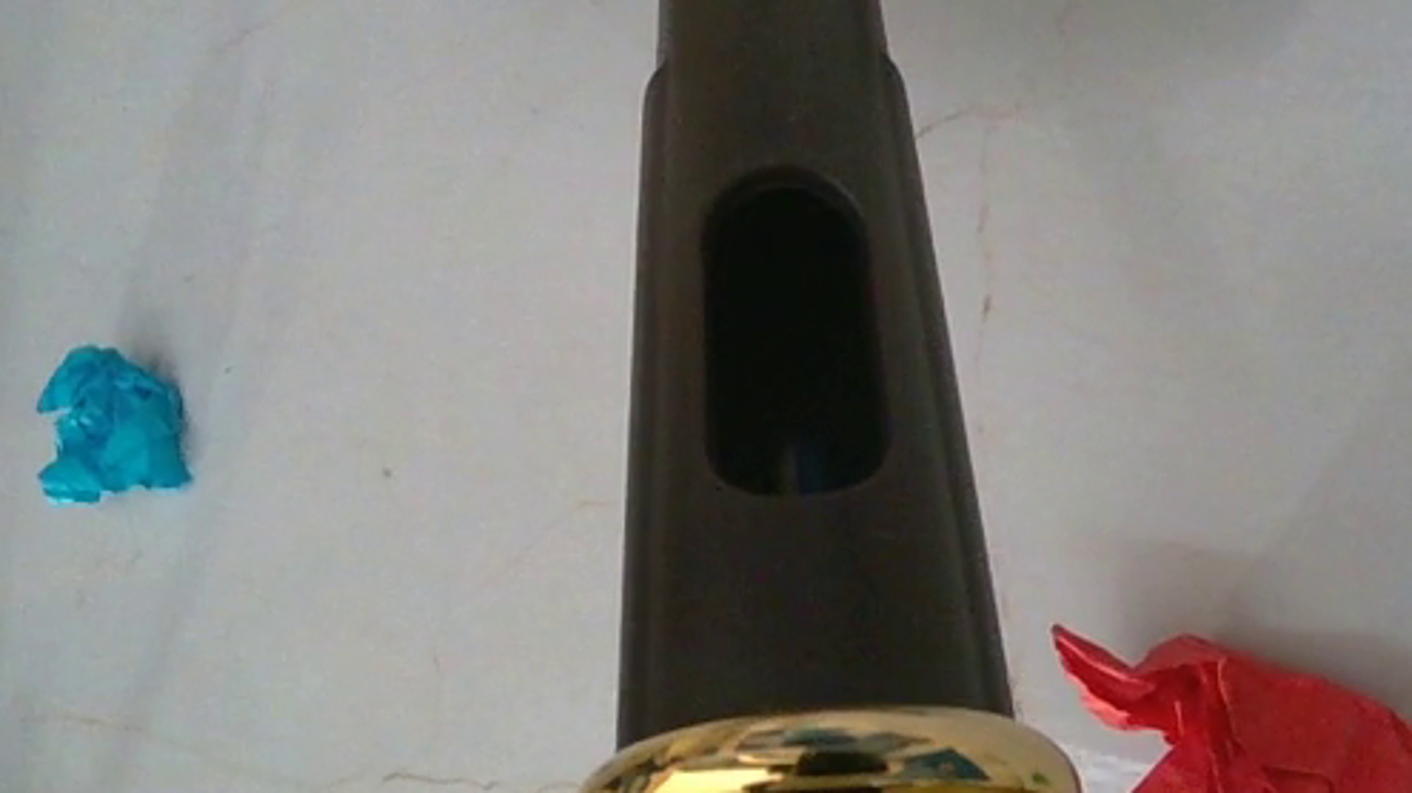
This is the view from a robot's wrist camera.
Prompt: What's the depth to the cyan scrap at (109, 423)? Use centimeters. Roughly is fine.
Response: Roughly 30 centimeters

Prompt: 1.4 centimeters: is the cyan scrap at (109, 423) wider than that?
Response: Yes

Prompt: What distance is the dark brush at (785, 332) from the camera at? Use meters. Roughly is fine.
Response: Roughly 0.08 meters

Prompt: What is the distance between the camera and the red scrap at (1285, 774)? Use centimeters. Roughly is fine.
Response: Roughly 17 centimeters

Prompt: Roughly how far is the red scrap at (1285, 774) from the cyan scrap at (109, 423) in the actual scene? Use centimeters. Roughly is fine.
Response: Roughly 30 centimeters

